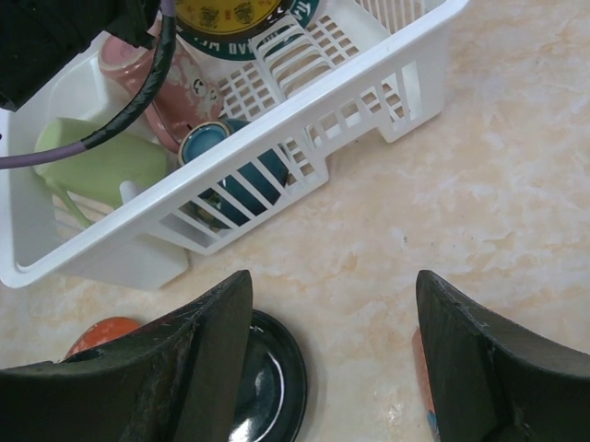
A stop to keep the mug at pixel (88, 175) from being dragged toward the gripper should go on which side of the mug at pixel (88, 175), right or left, in the camera's view?
A) left B) right
Answer: B
With the gripper at the image centre, which of its sides is more likely to bump the mug at pixel (88, 175), right or left?
A) right B) left
Answer: B
